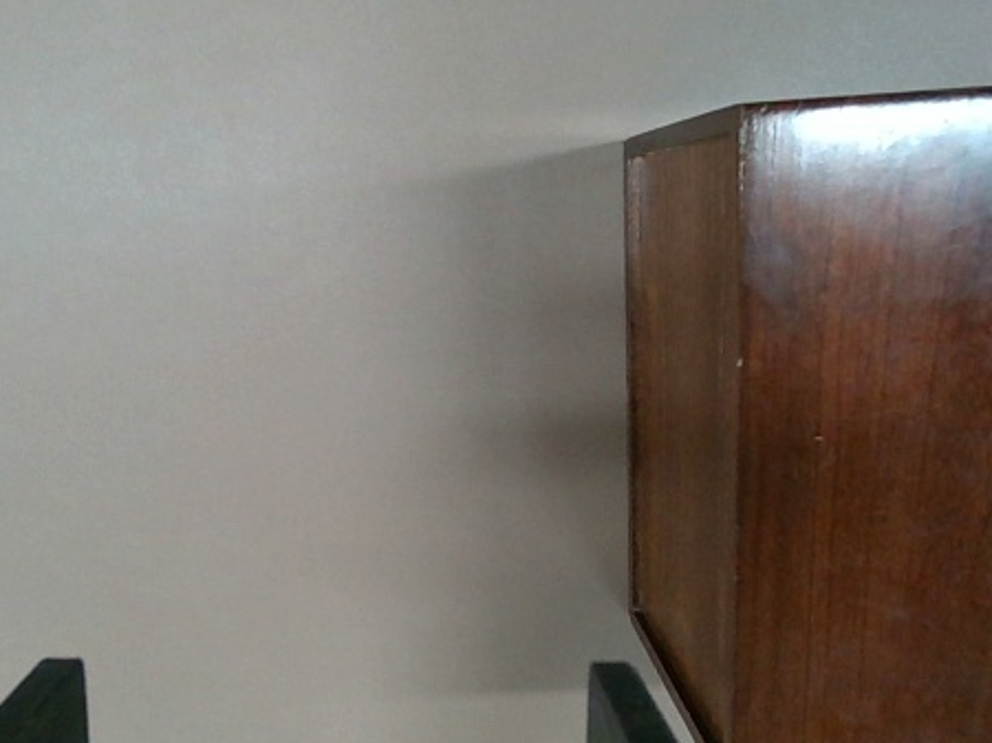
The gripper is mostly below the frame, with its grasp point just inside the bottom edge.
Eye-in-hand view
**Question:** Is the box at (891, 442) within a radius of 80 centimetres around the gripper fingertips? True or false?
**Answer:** true

